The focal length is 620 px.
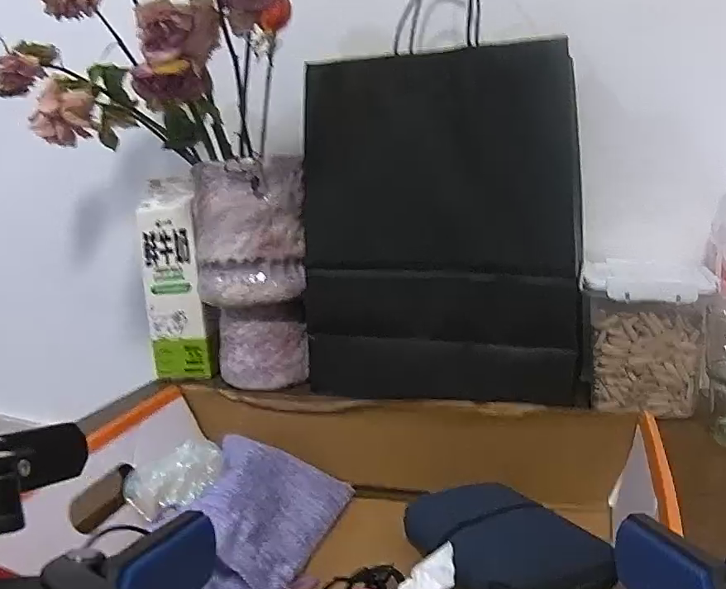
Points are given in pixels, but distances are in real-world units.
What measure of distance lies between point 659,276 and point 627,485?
22.5 cm

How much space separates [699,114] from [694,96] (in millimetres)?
19

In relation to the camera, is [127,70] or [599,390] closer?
[599,390]

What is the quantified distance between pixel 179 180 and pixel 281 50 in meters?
0.191

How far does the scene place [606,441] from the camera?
348mm

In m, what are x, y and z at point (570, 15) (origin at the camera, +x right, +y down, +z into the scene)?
(0.201, -0.289, 0.552)

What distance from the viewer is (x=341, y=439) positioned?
410 mm

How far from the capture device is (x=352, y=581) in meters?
0.282

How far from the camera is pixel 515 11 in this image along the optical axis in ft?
1.882

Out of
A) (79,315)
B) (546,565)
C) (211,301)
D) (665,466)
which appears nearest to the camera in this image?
(546,565)

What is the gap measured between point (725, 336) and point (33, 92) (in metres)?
1.013

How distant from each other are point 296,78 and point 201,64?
6.89 inches

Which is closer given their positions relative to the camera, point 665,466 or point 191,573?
point 191,573

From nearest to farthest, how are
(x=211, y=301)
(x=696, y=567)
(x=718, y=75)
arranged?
(x=696, y=567) < (x=718, y=75) < (x=211, y=301)

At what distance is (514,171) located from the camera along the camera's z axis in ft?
1.633

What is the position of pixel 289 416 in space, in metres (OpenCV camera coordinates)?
(-0.052, 0.084, 0.421)

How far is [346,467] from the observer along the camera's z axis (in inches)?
16.23

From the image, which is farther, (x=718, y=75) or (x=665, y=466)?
(x=718, y=75)

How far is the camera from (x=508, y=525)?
28.4cm

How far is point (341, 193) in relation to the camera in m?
0.570

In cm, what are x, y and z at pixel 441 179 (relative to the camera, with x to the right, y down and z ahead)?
(6.7, -10.1, 53.0)

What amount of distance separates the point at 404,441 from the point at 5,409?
1.012m

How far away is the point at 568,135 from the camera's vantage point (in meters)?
0.468
